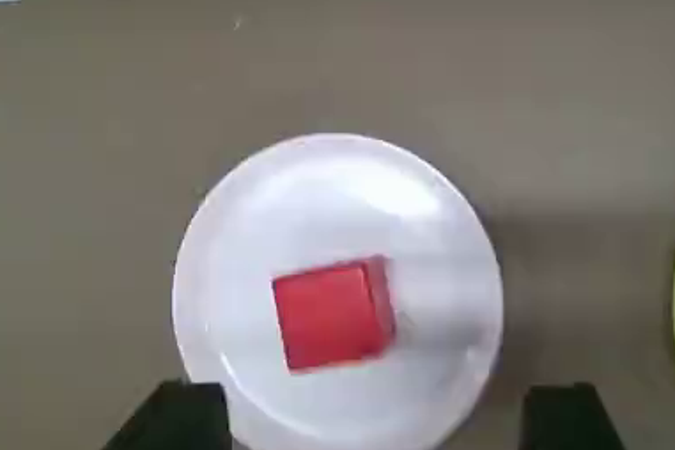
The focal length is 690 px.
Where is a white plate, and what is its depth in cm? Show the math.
Pixel: (314, 201)
Edges: (174, 304), (502, 304)
Size in the image = 502 − 174 = 328 px
Actual size ≈ 18.5 cm
Depth = focal length × actual size / size in the image = 690 × 18.5 / 328 = 38.9 cm
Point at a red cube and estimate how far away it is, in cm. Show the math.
Pixel: (333, 309)
Edges: (327, 267), (344, 363)
Size in the image = √((344 − 327)² + (363 − 267)²) = 97 px
Actual size ≈ 4.8 cm
Depth = focal length × actual size / size in the image = 690 × 4.8 / 97 = 34.1 cm
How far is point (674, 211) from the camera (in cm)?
37.0
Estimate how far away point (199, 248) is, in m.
0.389
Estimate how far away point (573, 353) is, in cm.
37.5
